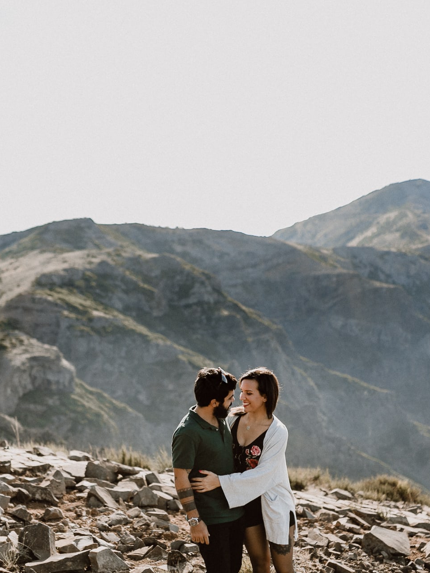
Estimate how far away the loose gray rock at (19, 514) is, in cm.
710.5
